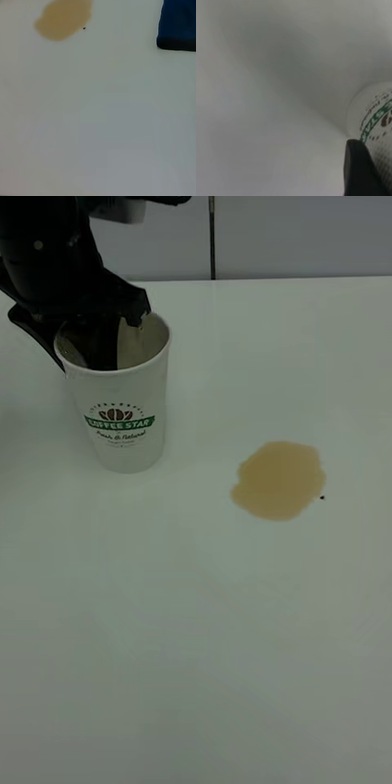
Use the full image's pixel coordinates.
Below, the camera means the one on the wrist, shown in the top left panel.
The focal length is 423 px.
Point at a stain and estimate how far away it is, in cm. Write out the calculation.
Pixel: (64, 15)
Opposite edges: (37, 30), (92, 1)
Size in the image = √((92 − 37)² + (30 − 1)²) = 62 px
Real size ≈ 9.2 cm
Depth = focal length × real size / size in the image = 423 × 9.2 / 62 = 62.8 cm
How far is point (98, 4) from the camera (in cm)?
62.9
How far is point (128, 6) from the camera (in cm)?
62.3
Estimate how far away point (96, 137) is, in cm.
51.2
